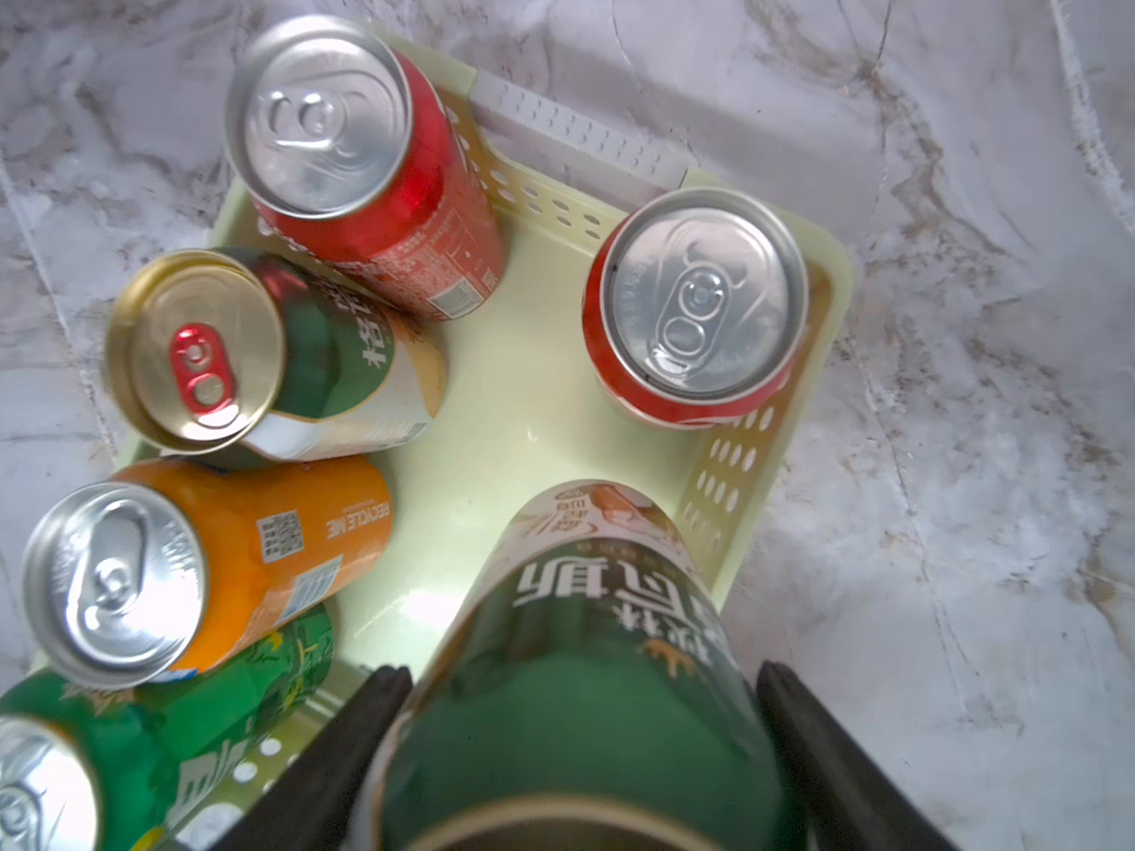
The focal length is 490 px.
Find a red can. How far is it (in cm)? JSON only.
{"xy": [354, 172], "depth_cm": 13.9}
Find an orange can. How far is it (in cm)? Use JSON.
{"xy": [180, 555], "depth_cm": 13.9}
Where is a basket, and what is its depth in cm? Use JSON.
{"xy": [529, 427], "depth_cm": 24.7}
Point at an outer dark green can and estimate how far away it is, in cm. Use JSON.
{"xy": [577, 731], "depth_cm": 5.9}
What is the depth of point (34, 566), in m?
0.140
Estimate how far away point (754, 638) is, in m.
0.241
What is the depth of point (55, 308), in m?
0.269
